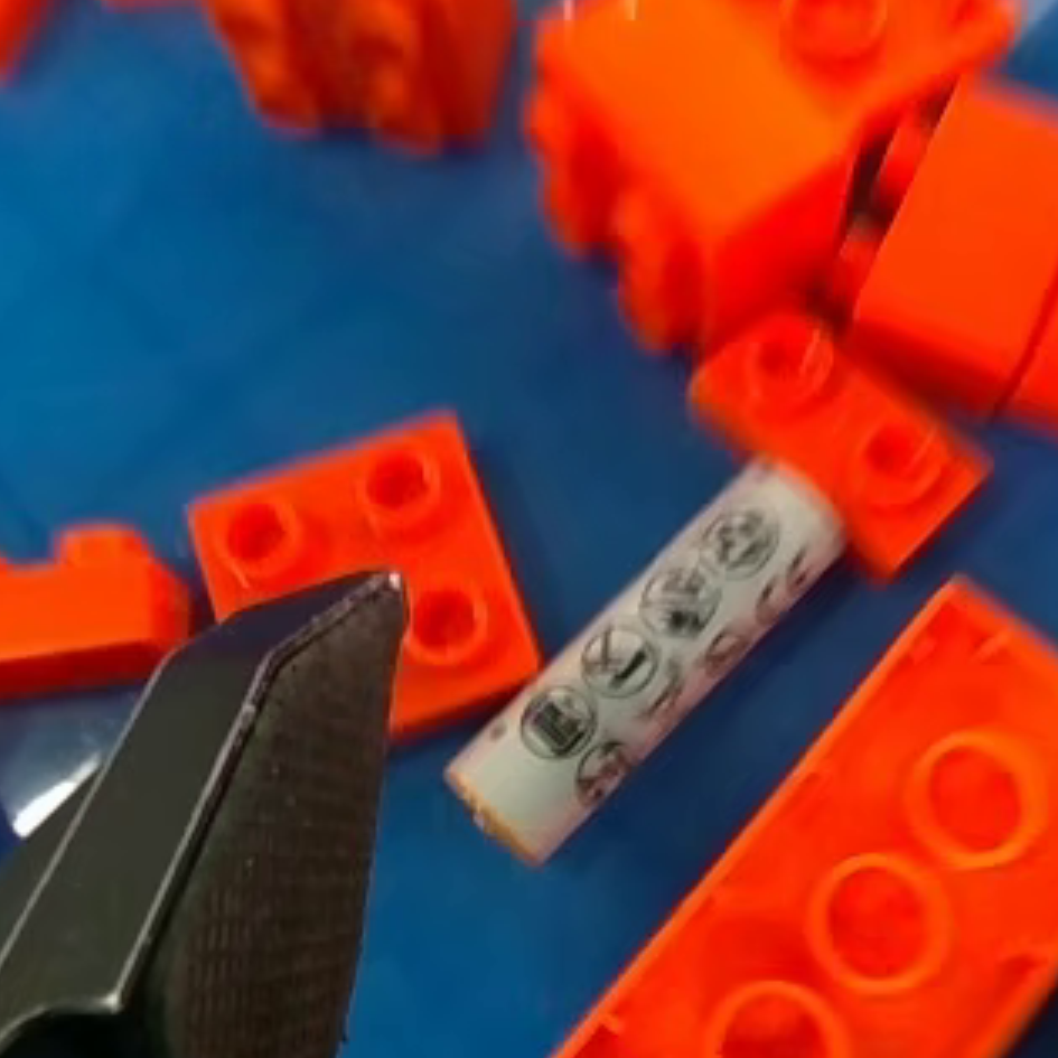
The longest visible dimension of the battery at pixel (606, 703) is 47 millimeters.
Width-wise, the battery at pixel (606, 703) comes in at 13 millimeters.
